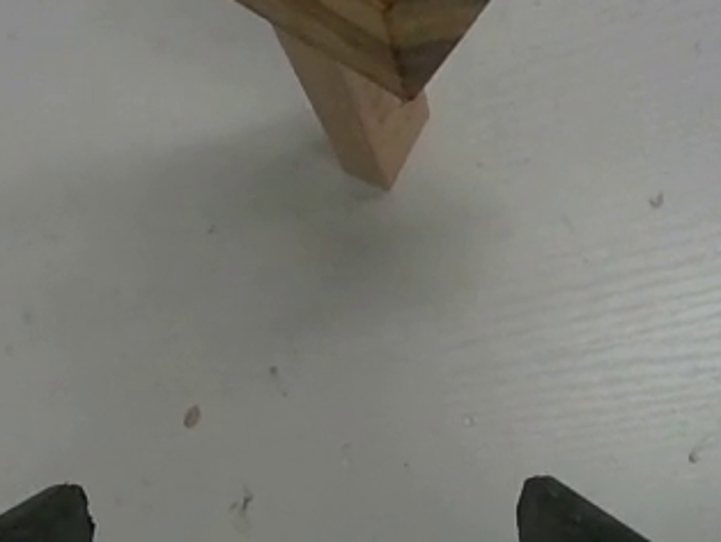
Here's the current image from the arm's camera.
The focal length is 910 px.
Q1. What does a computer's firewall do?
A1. Filters network traffic

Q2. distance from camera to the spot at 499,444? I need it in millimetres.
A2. 217

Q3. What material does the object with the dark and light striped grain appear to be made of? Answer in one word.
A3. Wood

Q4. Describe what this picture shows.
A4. Two dark gripper fingertips point into view over a scuffed whitish surface, where a striped brown wooden piece sits above a plain tan block.

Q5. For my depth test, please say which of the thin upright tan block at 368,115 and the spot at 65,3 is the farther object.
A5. spot at 65,3

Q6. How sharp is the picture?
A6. Somewhat soft and blurry

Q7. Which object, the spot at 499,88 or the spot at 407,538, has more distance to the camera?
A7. spot at 499,88

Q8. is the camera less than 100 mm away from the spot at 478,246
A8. no

